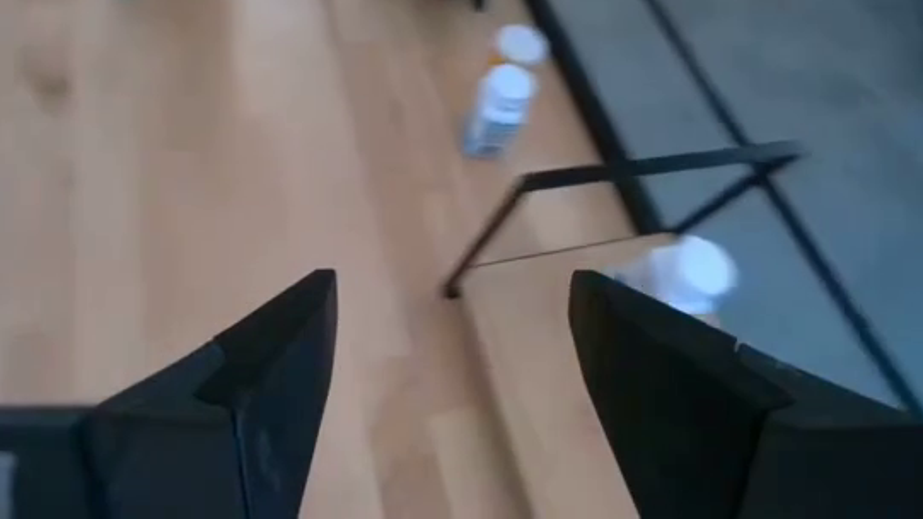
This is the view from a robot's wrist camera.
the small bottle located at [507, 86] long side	8.7 cm
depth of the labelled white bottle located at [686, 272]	35.4 cm
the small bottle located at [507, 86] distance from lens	46.5 cm
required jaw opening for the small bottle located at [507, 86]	4.5 cm
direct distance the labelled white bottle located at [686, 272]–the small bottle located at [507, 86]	20.5 cm
